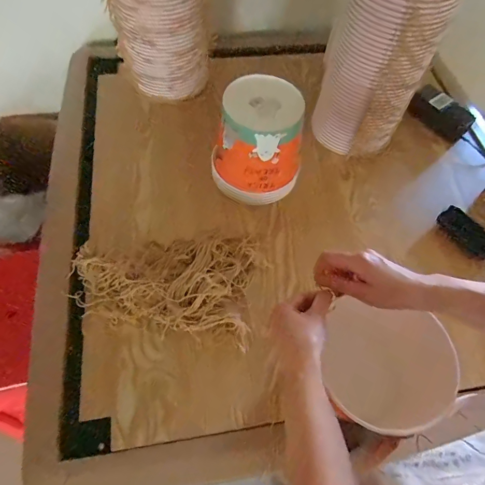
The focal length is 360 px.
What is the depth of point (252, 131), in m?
0.558
